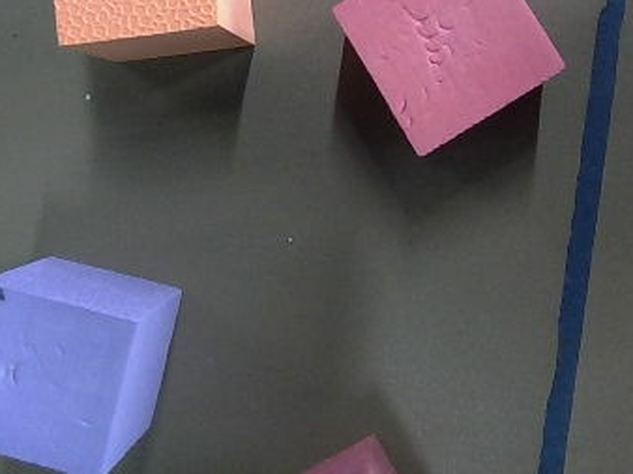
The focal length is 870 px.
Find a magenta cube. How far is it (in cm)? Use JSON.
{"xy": [450, 40], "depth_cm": 30.2}
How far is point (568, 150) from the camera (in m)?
0.354
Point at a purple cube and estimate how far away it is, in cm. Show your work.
Position in the image: (66, 349)
Edges: (37, 464), (87, 266)
Apparent span = √((87 - 37)² + (464 - 266)²) = 204 px
Physical span ≈ 7.8 cm
Distance from the camera = focal length · physical span / apparent span = 870 · 7.8 / 204 = 33.3 cm
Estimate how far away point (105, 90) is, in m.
0.371
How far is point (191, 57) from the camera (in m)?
0.368
